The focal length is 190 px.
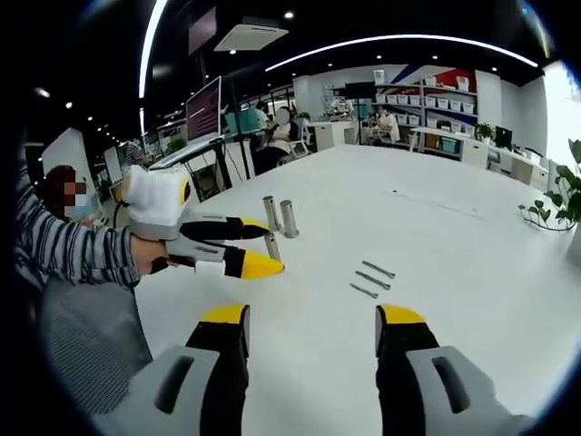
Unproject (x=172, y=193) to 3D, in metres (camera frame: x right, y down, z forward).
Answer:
(-0.126, -0.028, 0.152)

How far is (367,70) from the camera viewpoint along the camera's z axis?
3928mm

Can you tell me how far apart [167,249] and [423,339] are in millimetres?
219

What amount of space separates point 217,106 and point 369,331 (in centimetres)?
75.4

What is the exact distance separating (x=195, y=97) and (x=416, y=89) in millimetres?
5199

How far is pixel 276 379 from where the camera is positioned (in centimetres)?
13.9

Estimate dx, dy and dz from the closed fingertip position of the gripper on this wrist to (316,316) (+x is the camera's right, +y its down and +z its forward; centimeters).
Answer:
(1.1, 4.6, 7.5)

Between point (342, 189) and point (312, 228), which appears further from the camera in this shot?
point (342, 189)

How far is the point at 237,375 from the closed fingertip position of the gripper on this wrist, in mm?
73

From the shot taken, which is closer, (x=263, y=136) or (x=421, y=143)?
(x=263, y=136)

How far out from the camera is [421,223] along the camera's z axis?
0.323m

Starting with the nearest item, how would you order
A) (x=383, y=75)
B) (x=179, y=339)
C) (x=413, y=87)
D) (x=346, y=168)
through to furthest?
(x=179, y=339)
(x=346, y=168)
(x=413, y=87)
(x=383, y=75)

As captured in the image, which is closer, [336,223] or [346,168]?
[336,223]

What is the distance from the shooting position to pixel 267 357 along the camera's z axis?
0.161 m

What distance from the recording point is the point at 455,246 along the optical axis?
25.4cm

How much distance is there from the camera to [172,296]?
0.766 feet

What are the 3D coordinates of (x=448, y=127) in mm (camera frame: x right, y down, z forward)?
(3444, -2256, 3201)

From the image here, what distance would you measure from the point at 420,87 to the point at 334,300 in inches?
209.89

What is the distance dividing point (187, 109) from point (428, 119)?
16.310 ft

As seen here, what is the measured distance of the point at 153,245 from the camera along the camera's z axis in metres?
0.155

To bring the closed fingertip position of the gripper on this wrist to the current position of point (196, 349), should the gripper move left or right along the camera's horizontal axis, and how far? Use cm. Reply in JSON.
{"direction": "left", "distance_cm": 4.8}

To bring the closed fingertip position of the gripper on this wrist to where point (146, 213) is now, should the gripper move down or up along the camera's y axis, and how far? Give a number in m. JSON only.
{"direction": "up", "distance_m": 0.071}

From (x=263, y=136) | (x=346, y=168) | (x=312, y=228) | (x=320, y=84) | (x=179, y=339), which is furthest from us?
(x=320, y=84)

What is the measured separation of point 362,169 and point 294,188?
10.52 inches

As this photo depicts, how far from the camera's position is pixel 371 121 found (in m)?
3.949

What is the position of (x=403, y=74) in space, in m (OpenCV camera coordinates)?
(2.730, -4.021, 3.552)

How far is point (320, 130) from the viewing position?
323.5 cm
